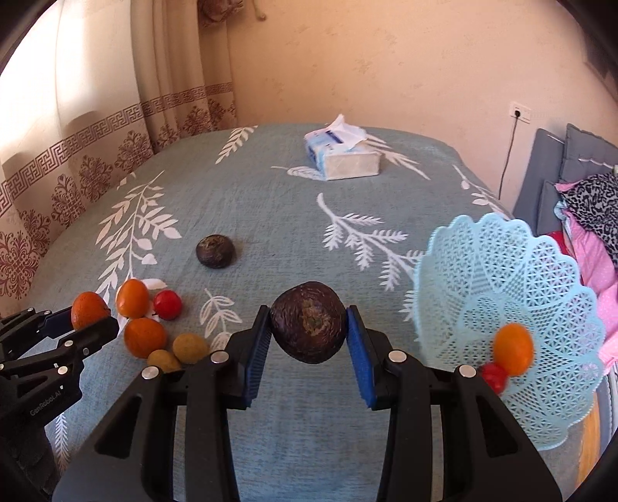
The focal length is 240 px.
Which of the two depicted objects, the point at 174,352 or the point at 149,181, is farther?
the point at 149,181

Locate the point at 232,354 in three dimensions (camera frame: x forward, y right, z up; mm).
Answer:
(79, -27, -37)

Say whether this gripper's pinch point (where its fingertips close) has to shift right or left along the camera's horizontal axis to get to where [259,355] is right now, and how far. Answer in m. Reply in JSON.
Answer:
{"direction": "left", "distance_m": 0.020}

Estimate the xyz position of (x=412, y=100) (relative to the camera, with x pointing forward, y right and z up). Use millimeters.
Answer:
(864, 500, 721)

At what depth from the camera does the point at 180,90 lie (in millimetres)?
598

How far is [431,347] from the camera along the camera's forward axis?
12.9 centimetres

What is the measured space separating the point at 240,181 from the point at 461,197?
1.169 ft

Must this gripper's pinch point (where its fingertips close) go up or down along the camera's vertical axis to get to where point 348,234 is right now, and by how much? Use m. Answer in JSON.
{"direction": "up", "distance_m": 0.057}

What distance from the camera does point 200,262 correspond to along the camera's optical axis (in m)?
0.231

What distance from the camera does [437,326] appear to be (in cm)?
15.7

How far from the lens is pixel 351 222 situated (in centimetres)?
27.5

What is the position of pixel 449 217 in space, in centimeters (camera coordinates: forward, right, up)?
(27.5, 19.2, 4.8)

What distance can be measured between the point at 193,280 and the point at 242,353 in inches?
6.72

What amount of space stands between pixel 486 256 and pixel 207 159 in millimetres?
513

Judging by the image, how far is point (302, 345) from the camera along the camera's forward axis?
0.105 m

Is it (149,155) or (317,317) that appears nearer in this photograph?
(317,317)

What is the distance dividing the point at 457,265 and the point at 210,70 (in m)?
1.199

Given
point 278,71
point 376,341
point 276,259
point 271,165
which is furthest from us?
point 278,71

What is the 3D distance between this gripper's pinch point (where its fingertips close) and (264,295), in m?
0.088

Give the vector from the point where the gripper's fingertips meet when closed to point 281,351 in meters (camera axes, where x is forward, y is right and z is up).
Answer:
(0.040, -0.019, -0.038)

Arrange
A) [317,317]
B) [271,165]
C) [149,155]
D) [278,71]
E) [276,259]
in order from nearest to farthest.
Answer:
1. [317,317]
2. [276,259]
3. [271,165]
4. [149,155]
5. [278,71]

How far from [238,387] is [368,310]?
14.7cm

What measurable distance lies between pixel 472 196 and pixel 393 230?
0.625 feet

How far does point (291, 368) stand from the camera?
0.519 ft

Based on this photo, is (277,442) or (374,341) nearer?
(374,341)

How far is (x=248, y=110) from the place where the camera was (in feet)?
3.292

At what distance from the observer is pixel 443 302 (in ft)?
0.568
